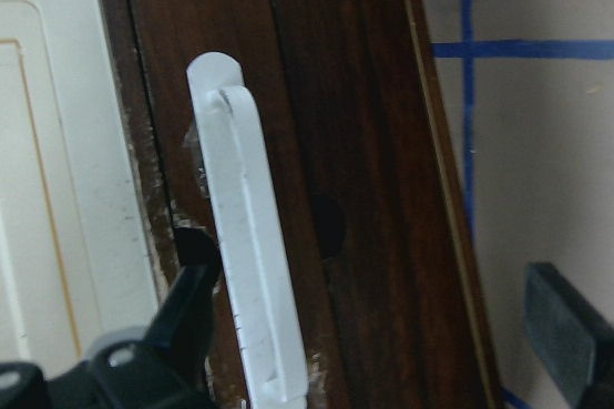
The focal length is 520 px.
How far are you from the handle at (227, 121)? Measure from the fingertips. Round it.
14 cm
